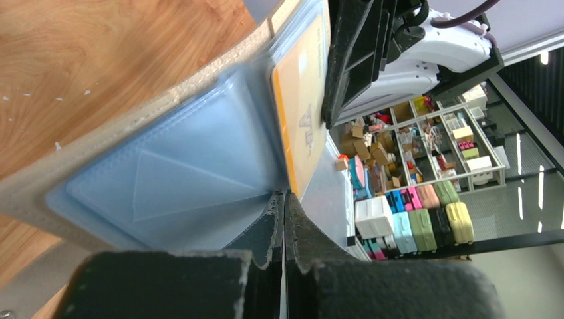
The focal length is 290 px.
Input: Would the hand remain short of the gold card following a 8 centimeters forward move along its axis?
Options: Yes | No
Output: No
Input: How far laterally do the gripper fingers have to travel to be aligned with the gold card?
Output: right: 0.7 centimeters
